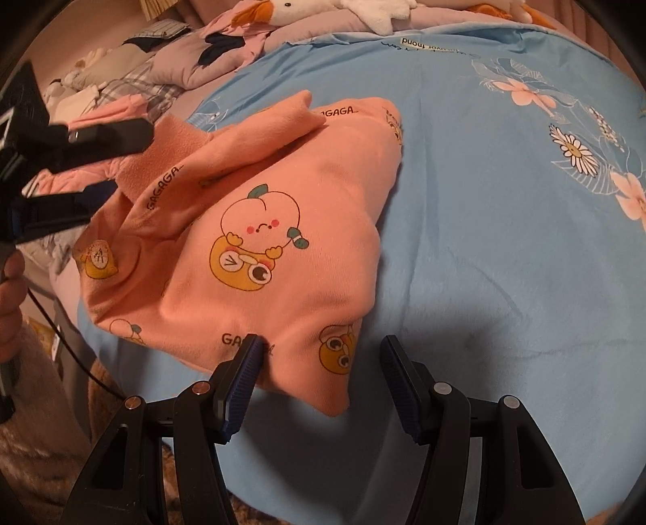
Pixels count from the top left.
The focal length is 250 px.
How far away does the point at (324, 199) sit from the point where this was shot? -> 105 millimetres
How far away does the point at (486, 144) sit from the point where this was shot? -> 143 millimetres
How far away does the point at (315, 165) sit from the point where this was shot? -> 108 millimetres
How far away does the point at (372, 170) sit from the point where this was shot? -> 123 millimetres
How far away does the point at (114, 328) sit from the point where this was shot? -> 109 millimetres
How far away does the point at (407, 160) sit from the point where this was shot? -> 156 millimetres
